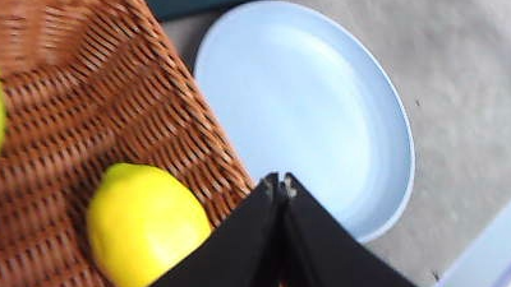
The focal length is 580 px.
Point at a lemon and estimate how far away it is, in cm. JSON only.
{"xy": [147, 225], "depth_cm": 28.5}
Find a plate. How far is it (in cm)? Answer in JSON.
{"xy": [304, 115], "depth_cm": 46.9}
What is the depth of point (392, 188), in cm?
47.2
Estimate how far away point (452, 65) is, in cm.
62.7
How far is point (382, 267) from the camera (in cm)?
8.8
